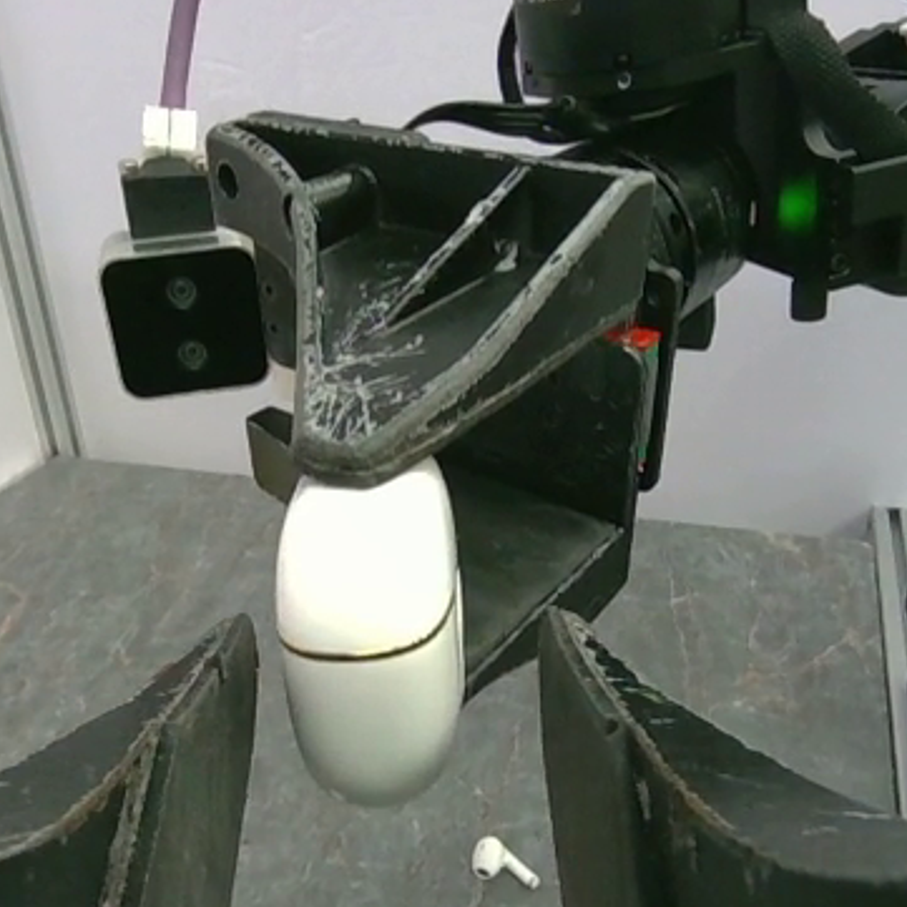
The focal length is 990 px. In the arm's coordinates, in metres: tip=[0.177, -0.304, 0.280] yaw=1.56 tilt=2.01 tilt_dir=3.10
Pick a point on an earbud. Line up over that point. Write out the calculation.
Earbud: pixel (493, 858)
Going straight down, the gripper lands at: (400, 639)
Gap right in the picture ≈ 0.015 m
Gap up in the picture ≈ 0.210 m (as if seen from straight overhead; perspective puts the point's pixel below the landing spot)
Picture right, in the arm's axes = (cos(yaw), sin(yaw)) = (cos(1.56), sin(1.56)) = (0.011, 1.000)
Picture up, in the arm's axes = (-sin(yaw), cos(yaw)) = (-1.000, 0.011)
Move = gap right * picture right + gap up * picture up = 0.015 * (0.011, 1.000) + 0.210 * (-1.000, 0.011) = (-0.210, 0.017) m
Goal = tip + move = (0.177, -0.304) + (-0.210, 0.017) = (-0.033, -0.287) m
Length of the move = sqrt((-0.210)^2 + 0.017^2) = 0.211 m
Already lined up (within 0.02 m)? 0.211 >= 0.02, so no
